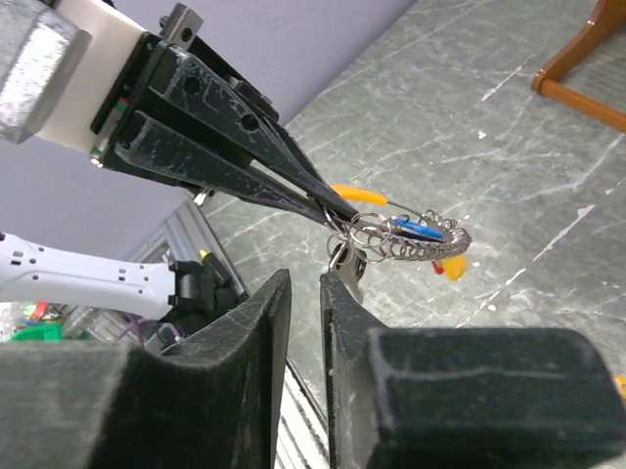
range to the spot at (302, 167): 204 mm
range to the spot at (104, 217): 736 mm
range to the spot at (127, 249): 814 mm
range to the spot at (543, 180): 505 mm
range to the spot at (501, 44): 623 mm
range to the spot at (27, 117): 120 mm
